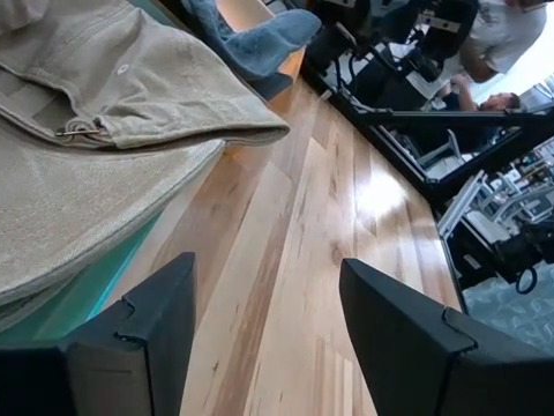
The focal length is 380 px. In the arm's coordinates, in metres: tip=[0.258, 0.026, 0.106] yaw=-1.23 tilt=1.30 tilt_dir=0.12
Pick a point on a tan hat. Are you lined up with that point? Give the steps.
Tan hat: pixel (12, 198)
Going straight down, the gripper lands at: (114, 404)
Error right in the image ~ -0.078 m
Error up in the image ~ 0.041 m
Image right, in the arm's axes = (cos(yaw), sin(yaw)) = (cos(-1.23), sin(-1.23)) = (0.334, -0.942)
Image up, in the arm's axes = (-sin(yaw), cos(yaw)) = (0.942, 0.334)
Move = error right * image right + error up * image up = -0.078 * (0.334, -0.942) + 0.041 * (0.942, 0.334) = (0.013, 0.087) m
Goal = tip + move = (0.258, 0.026) + (0.013, 0.087) = (0.271, 0.113) m
Distance to move = sqrt(0.013**2 + 0.087**2) = 0.088 m
Lined up (within 0.02 m)? 0.088 >= 0.02, so no
